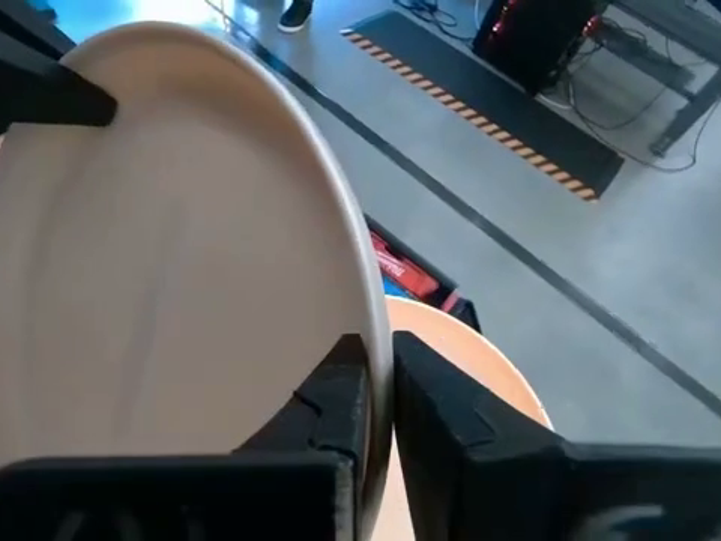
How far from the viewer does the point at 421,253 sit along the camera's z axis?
1.720 m

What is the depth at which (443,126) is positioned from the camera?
2202 millimetres

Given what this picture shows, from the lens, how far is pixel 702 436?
1.590m

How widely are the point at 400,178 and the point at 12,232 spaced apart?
1810 mm

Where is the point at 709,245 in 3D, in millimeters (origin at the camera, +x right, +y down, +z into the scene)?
(1522, -108, 2195)

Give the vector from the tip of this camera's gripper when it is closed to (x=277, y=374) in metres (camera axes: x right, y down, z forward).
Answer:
(-0.026, 0.008, 0.015)

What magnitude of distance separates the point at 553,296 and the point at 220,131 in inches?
70.99

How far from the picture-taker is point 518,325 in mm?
1652

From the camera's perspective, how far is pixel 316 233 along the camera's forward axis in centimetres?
11.6

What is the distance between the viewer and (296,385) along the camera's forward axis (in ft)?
0.400

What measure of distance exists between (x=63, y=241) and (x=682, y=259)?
7.904 feet

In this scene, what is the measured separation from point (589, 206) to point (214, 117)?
2.268 metres

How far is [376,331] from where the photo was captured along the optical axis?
9.3cm

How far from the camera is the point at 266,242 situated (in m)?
0.125

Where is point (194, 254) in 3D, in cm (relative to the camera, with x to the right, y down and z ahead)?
(-4.8, -0.5, 13.9)

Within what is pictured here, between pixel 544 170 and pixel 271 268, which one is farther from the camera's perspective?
pixel 544 170

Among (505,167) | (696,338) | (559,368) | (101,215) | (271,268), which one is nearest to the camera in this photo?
(271,268)

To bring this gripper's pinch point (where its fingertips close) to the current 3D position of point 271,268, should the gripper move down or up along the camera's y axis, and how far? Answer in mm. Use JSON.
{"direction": "up", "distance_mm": 20}

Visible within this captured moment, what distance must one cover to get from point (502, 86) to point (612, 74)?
780 mm

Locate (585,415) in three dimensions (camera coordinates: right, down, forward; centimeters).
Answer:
(68.3, 44.3, 151.7)

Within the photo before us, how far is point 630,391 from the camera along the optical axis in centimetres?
162.0

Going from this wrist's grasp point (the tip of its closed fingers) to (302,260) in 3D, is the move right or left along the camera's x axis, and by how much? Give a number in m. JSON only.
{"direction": "left", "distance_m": 0.019}

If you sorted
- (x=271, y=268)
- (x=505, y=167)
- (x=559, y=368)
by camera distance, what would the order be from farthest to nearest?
(x=505, y=167)
(x=559, y=368)
(x=271, y=268)

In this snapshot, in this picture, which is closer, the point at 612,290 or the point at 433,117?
the point at 612,290

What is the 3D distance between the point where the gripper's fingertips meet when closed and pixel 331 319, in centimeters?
1.5

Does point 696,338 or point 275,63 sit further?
point 275,63

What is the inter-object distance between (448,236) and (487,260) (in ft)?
0.539
